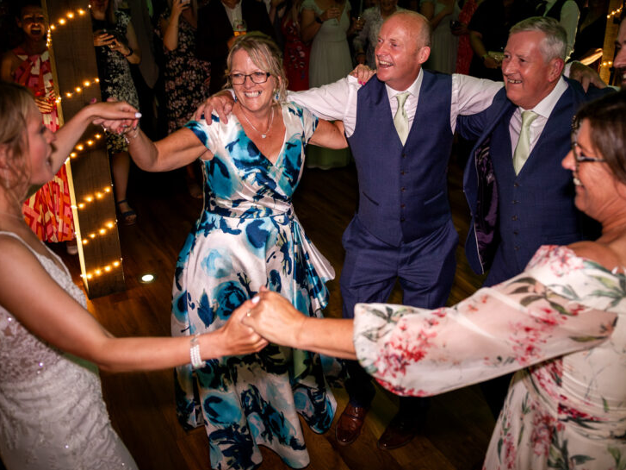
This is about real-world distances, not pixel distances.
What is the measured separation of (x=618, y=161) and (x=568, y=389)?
503 millimetres

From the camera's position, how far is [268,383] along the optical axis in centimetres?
237

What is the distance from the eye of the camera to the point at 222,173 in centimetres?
214

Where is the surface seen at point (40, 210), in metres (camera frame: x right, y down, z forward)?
(-1.88, -0.17, 4.10)

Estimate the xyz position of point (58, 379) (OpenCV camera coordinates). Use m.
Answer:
(-0.63, 0.36, 1.49)

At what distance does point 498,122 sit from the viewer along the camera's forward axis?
212cm

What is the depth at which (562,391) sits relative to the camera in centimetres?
123

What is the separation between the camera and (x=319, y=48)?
556 cm

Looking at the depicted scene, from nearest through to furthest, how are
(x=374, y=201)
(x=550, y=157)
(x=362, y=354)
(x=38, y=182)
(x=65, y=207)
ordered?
(x=362, y=354) < (x=38, y=182) < (x=550, y=157) < (x=374, y=201) < (x=65, y=207)

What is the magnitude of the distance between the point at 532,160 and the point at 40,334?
5.28 ft

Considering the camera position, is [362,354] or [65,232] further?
[65,232]

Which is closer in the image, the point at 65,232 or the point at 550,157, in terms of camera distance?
the point at 550,157

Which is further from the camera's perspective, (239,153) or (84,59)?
(84,59)

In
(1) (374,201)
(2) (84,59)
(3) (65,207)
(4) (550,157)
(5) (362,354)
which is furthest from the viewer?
(3) (65,207)

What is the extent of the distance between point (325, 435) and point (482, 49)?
14.2ft

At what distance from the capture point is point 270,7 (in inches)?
244

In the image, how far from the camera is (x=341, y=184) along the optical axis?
5437mm

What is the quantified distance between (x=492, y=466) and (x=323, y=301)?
3.68ft

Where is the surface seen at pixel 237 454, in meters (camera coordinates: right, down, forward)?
(-0.30, 0.89, 2.37)

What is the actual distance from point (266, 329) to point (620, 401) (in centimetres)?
80

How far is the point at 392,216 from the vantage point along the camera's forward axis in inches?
90.6

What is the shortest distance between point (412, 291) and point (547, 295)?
4.50 feet

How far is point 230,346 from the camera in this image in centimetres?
141
